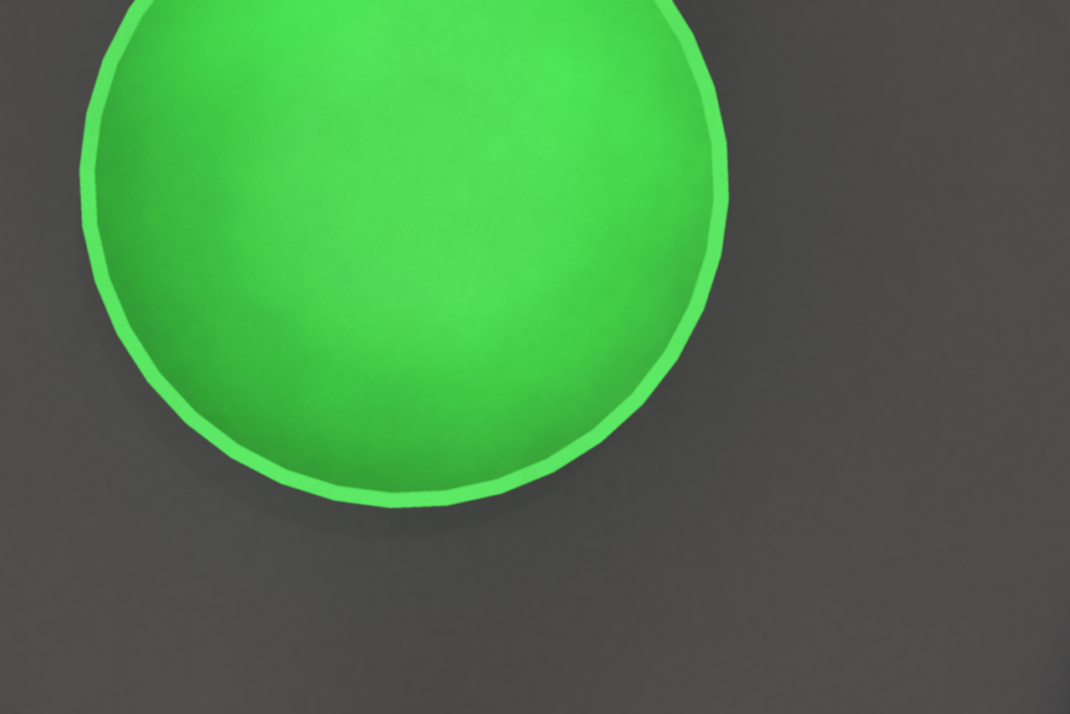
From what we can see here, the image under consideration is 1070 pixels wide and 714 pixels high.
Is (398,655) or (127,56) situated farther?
(398,655)

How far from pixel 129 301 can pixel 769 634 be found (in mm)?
162

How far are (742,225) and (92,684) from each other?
0.180 meters

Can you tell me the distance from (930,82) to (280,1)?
14.6 centimetres

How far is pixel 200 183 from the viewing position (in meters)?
0.446

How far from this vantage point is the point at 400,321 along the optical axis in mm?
458

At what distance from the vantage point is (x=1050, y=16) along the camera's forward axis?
0.460 m

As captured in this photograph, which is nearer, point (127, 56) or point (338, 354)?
point (127, 56)

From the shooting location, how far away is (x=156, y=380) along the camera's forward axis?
1.367 ft

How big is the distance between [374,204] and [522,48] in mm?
48

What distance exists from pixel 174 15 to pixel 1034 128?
0.191 metres

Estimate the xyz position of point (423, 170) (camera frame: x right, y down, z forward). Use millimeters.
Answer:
(-25, -41, 457)

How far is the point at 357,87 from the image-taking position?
45.6cm

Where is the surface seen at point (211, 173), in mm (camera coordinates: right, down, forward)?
(-71, -40, 448)

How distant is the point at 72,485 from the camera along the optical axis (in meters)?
0.464

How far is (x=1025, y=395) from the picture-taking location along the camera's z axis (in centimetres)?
46.3

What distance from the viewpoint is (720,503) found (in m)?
0.464

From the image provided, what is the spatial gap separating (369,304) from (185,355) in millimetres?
48

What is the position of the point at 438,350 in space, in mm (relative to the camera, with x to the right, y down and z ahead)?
(-22, -1, 457)

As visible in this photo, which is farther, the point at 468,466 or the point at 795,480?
the point at 795,480

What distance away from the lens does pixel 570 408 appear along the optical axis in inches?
16.99
